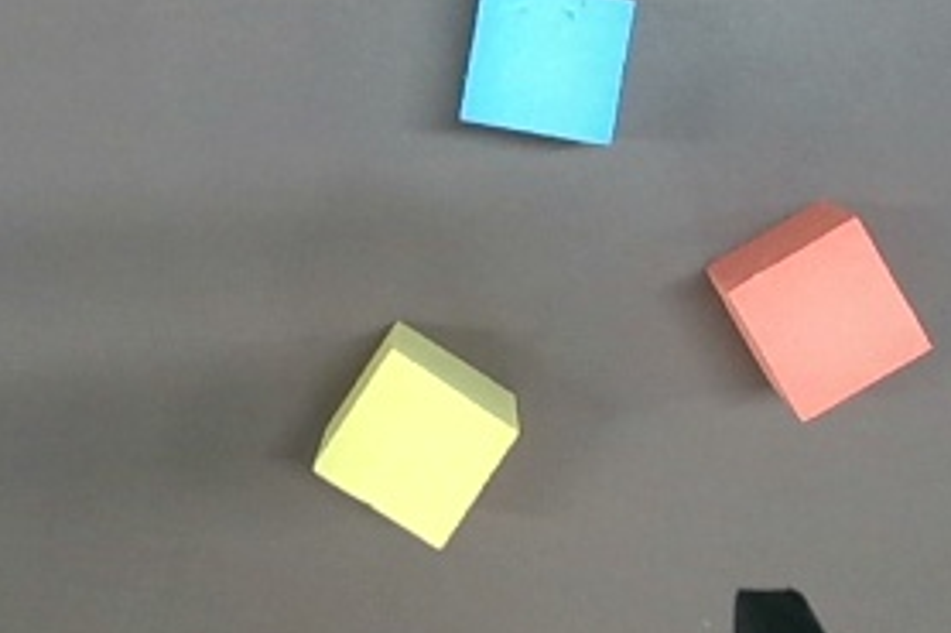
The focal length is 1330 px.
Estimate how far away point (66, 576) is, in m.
0.601
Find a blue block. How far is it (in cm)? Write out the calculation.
Pixel: (549, 46)
Opposite edges: (474, 48), (625, 73)
Size in the image = √((625 - 474)² + (73 - 48)²) = 153 px
Physical size ≈ 6.1 cm
Depth = focal length × physical size / size in the image = 1330 × 6.1 / 153 = 53.0 cm
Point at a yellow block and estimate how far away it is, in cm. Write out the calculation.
Pixel: (419, 436)
Opposite edges: (353, 394), (488, 481)
Size in the image = √((488 - 353)² + (481 - 394)²) = 161 px
Physical size ≈ 6.5 cm
Depth = focal length × physical size / size in the image = 1330 × 6.5 / 161 = 53.7 cm
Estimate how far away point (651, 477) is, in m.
0.593
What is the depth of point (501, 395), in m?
0.571
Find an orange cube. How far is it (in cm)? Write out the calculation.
Pixel: (822, 316)
Opposite edges: (749, 348), (888, 267)
Size in the image = √((888 - 749)² + (348 - 267)²) = 161 px
Physical size ≈ 6.4 cm
Depth = focal length × physical size / size in the image = 1330 × 6.4 / 161 = 52.9 cm
